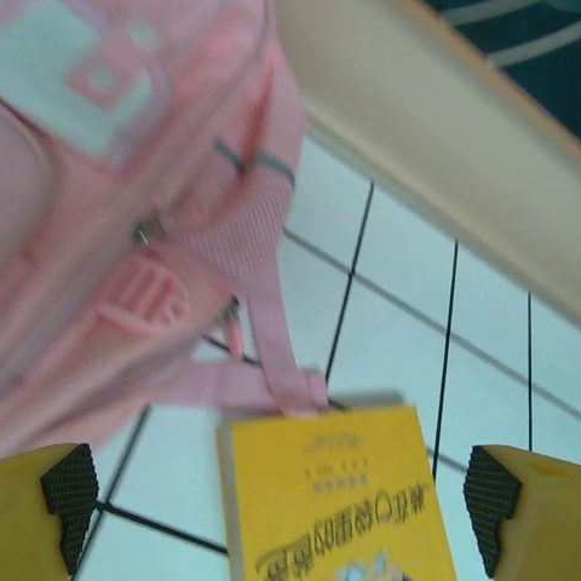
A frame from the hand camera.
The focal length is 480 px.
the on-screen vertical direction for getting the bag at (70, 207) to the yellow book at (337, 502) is down
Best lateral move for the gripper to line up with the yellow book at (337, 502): right.
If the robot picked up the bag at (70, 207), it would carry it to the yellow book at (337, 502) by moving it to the right in the frame.
